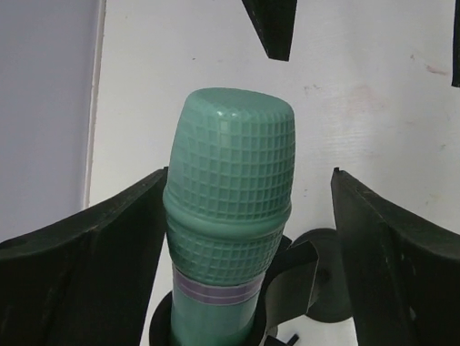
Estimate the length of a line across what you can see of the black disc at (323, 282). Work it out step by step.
Physical span ≈ 11.1 cm
Edges: (314, 229), (330, 322)
Apparent span = sqrt((330 - 314)^2 + (322 - 229)^2) = 94 px
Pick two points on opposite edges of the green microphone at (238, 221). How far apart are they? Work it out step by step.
Physical span ≈ 3.8 cm
Edges: (167, 215), (283, 225)
Apparent span = sqrt((283 - 167)^2 + (225 - 215)^2) = 116 px
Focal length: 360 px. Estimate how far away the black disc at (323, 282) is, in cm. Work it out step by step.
Depth = focal length * physical span / apparent span = 360 * 11.1 / 94 = 42.5 cm
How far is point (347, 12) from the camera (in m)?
0.512
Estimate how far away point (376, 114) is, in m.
0.468
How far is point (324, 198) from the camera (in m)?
0.466
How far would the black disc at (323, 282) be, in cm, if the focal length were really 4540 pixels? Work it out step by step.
Depth = focal length * physical span / apparent span = 4540 * 11.1 / 94 = 536.1 cm
